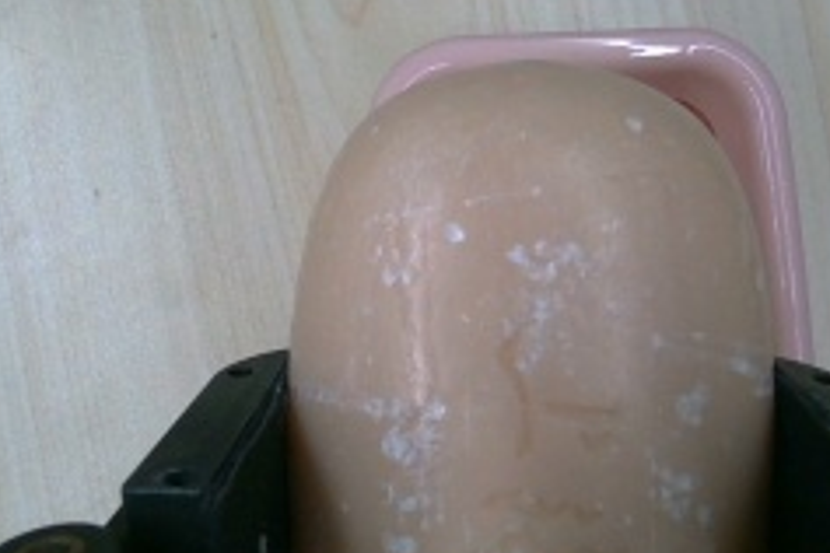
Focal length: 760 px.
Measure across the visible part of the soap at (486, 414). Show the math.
Physical size ≈ 5.1 cm
Opposite edges: (292, 414), (768, 414)
Size in pixels = 768 - 292 = 476 px
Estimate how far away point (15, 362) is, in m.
0.17
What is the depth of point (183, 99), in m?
0.18
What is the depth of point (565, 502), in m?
0.07
